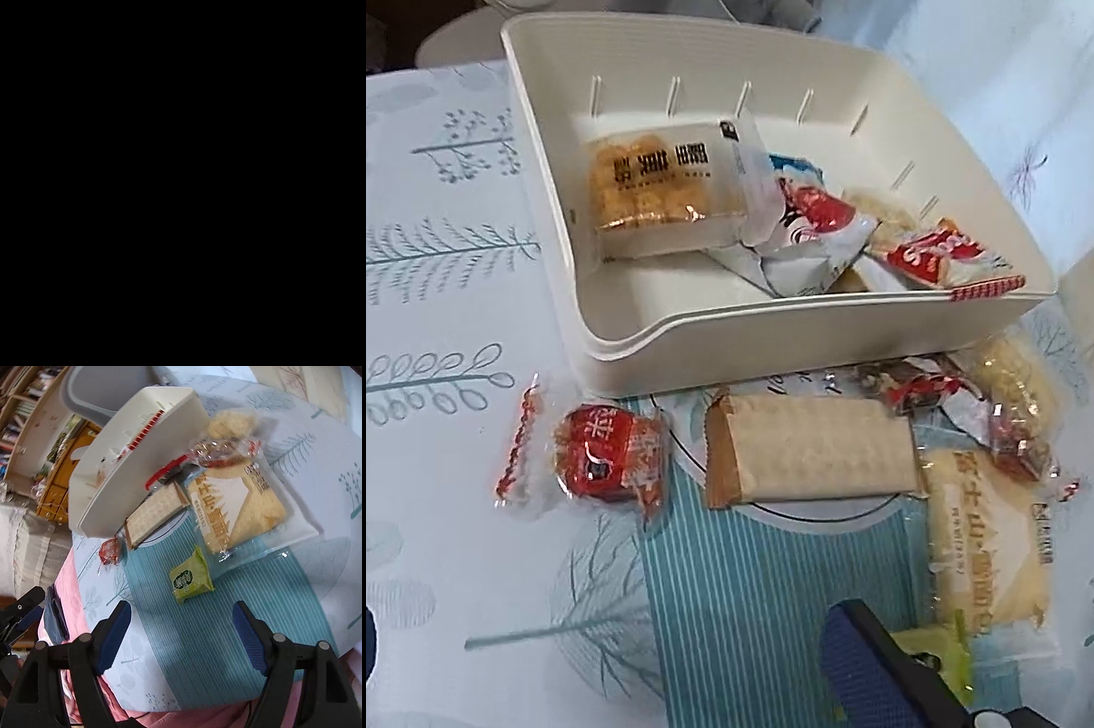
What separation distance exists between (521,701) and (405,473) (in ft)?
0.393

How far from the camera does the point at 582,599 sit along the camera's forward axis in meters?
0.226

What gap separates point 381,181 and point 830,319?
0.941 ft

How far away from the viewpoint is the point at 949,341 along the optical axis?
350 mm

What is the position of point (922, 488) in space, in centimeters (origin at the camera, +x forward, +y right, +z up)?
(29.8, 11.1, -6.4)

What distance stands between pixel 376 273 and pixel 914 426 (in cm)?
32.6

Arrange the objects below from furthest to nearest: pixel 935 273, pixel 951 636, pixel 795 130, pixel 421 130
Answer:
pixel 795 130 → pixel 421 130 → pixel 935 273 → pixel 951 636

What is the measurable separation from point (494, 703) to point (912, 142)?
1.564 ft

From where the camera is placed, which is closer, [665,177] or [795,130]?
[665,177]

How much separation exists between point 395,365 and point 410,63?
1408mm

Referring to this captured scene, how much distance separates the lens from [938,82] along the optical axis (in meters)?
0.562

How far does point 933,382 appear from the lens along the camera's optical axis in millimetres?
311

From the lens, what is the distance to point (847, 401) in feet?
1.003

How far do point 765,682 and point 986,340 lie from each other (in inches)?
10.57

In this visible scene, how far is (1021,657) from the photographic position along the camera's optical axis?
0.292 m

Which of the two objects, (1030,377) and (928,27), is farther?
(928,27)

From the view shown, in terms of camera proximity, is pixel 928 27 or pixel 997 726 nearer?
pixel 997 726

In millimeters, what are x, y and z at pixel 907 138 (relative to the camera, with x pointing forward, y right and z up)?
(428, 156, 190)

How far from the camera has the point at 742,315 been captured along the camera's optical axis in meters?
0.222

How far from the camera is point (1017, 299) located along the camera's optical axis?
0.306 meters

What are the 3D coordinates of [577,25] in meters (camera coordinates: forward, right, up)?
(0.309, -0.083, 0.226)

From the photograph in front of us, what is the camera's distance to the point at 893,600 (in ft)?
0.914

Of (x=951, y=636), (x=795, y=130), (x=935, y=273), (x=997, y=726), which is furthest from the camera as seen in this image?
(x=795, y=130)
